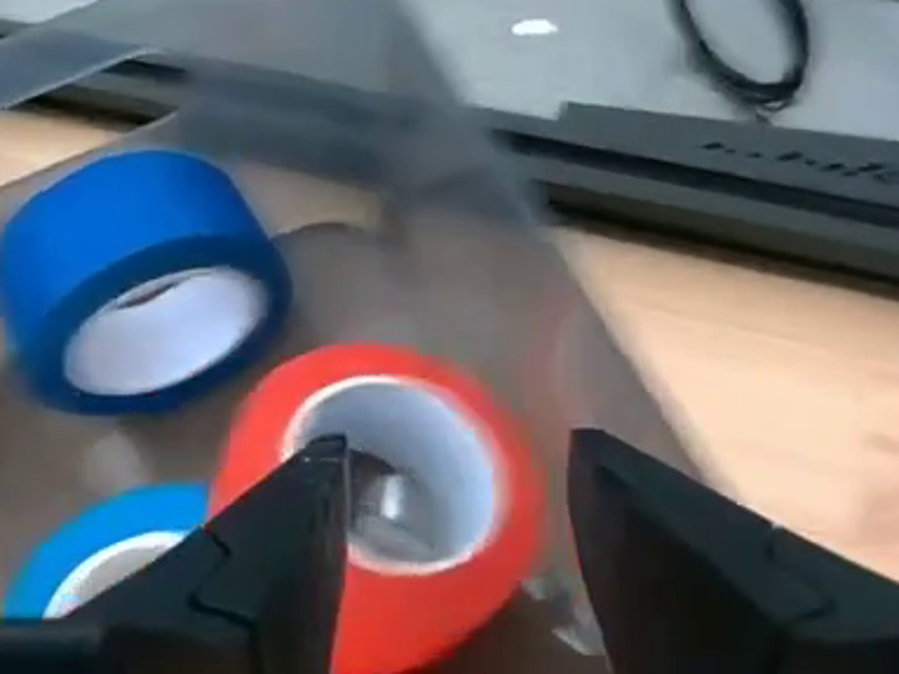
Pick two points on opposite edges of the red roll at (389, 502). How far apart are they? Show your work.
Actual size ≈ 6.0 cm
Endpoints: (284, 365), (483, 624)
Apparent size = sqrt((483 - 284)^2 + (624 - 365)^2) = 327 px
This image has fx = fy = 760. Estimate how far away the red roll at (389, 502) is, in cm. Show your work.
Distance = focal length * actual size / apparent size = 760 * 6.0 / 327 = 13.9 cm
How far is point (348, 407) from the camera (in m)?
0.15
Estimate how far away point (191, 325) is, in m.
0.18
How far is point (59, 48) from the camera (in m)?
0.14
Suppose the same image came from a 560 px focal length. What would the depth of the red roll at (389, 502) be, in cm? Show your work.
Distance = focal length * actual size / apparent size = 560 * 6.0 / 327 = 10.3 cm
